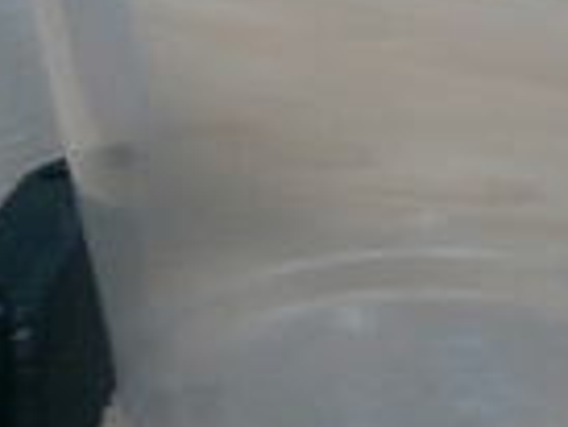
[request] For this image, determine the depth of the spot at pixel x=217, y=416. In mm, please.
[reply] 84 mm
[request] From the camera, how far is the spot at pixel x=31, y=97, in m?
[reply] 0.202 m
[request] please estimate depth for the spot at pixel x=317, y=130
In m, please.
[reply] 0.070 m
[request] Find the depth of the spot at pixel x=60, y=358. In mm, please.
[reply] 80 mm
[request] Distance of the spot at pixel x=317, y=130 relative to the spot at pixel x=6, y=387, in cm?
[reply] 3.3 cm
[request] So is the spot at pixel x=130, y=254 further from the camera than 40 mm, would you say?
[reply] yes
